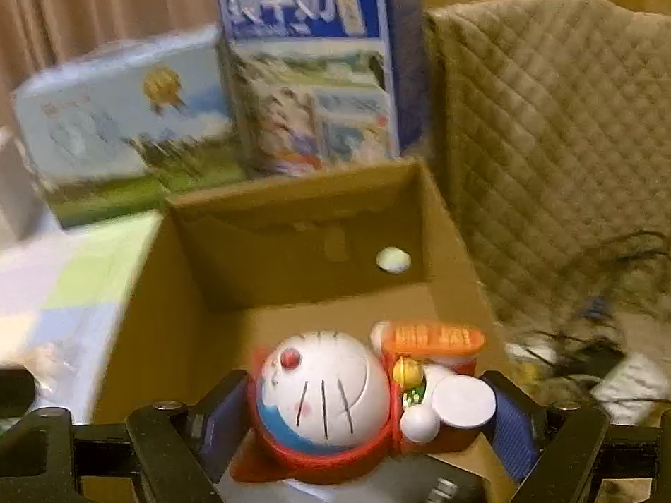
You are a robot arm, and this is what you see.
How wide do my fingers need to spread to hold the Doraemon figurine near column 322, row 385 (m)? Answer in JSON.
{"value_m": 0.032}

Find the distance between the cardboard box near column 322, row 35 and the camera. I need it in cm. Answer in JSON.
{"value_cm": 53.0}

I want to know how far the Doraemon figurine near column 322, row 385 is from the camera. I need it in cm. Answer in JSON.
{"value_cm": 11.7}

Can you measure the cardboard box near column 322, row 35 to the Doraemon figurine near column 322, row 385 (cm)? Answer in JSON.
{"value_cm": 49.1}

